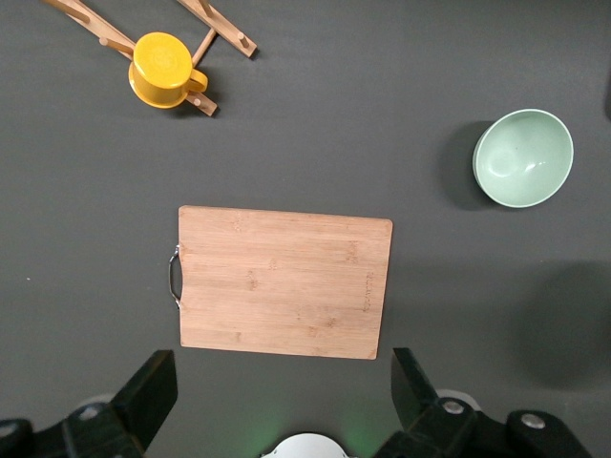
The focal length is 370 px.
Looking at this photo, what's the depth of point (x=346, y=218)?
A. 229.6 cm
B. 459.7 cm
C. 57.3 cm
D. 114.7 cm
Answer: C. 57.3 cm
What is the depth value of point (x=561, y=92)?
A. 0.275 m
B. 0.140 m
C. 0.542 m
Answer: C. 0.542 m
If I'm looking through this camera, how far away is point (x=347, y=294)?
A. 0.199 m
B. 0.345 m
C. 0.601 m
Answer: C. 0.601 m
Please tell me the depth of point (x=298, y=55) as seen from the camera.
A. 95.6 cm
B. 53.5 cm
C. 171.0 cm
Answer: B. 53.5 cm
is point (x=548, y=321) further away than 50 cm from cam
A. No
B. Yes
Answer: B. Yes
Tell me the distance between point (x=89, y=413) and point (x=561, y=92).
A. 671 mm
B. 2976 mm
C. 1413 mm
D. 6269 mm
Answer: A. 671 mm
